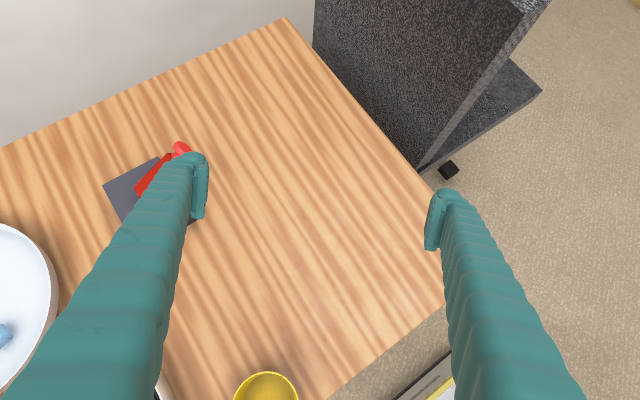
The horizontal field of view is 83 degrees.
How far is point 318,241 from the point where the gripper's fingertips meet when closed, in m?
0.348

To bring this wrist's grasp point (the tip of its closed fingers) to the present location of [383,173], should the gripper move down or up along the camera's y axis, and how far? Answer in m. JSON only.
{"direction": "up", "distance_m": 0.049}

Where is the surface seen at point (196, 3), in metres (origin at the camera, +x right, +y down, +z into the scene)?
(-0.409, -0.650, 1.208)

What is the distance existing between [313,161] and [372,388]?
92.0cm

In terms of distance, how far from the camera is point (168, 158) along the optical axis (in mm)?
550

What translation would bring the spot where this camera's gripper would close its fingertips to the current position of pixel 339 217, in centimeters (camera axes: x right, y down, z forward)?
(3.6, 3.3, 35.9)

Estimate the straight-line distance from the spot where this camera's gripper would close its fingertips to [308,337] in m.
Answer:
0.360

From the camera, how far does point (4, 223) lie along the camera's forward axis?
618 millimetres

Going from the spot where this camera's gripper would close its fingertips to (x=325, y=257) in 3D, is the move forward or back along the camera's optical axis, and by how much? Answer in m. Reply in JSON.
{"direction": "forward", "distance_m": 0.331}

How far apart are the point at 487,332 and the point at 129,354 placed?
9.3cm

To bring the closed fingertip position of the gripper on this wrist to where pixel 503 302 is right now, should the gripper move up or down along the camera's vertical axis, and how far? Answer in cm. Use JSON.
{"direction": "down", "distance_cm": 3.6}

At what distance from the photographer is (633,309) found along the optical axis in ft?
4.598

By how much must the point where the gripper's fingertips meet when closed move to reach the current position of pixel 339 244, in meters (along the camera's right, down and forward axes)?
(0.035, 0.080, 0.341)

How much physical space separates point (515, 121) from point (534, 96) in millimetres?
679

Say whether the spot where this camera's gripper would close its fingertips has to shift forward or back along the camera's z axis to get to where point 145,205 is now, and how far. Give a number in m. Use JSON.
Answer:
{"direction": "back", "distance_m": 0.135}

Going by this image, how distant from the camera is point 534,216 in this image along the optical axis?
1.513m

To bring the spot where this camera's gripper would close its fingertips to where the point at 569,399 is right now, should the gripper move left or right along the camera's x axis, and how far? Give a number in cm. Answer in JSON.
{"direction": "right", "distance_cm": 5.6}

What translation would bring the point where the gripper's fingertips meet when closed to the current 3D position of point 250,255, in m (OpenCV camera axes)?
(-0.118, 0.097, 0.324)

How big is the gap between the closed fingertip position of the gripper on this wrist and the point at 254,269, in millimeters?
355

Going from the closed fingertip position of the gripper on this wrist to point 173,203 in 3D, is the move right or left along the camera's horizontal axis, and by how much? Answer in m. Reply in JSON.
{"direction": "left", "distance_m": 0.070}
